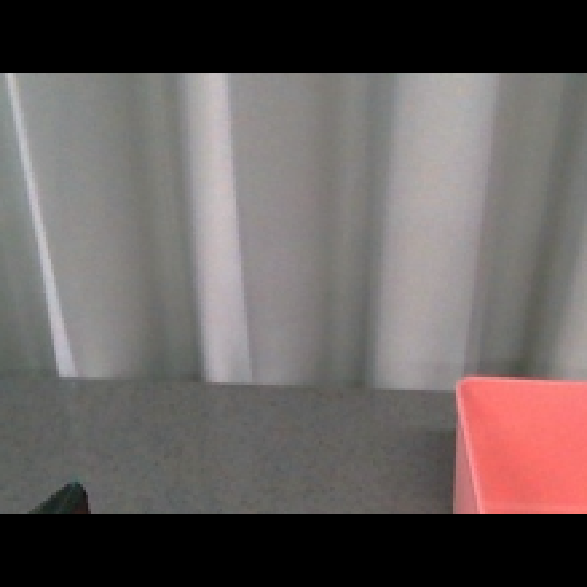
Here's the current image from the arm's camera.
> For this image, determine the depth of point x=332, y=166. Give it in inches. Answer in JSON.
{"answer_in": 24.2}
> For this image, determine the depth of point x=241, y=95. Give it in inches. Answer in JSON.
{"answer_in": 21.8}
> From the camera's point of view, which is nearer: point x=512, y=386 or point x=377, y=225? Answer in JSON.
{"answer": "point x=512, y=386"}
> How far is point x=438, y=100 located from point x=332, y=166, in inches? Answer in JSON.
{"answer_in": 4.1}
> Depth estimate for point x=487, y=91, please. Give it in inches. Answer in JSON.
{"answer_in": 21.7}
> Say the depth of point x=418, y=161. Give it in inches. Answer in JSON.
{"answer_in": 23.1}
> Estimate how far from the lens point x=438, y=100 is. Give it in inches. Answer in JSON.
{"answer_in": 22.1}
